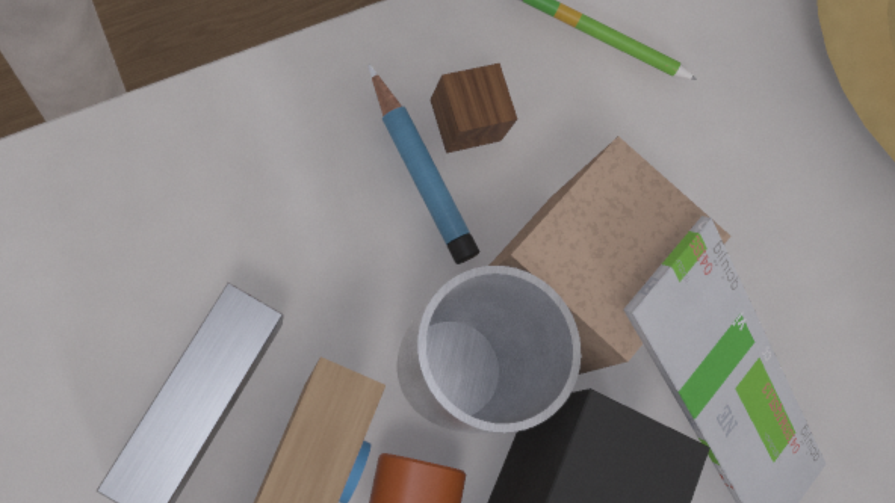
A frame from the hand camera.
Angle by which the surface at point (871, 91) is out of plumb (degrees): 73
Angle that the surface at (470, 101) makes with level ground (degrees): 0
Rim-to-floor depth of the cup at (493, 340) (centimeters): 9
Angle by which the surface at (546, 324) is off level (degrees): 89
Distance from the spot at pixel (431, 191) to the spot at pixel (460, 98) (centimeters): 5
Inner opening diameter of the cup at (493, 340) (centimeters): 6
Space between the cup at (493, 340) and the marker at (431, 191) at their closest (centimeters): 3
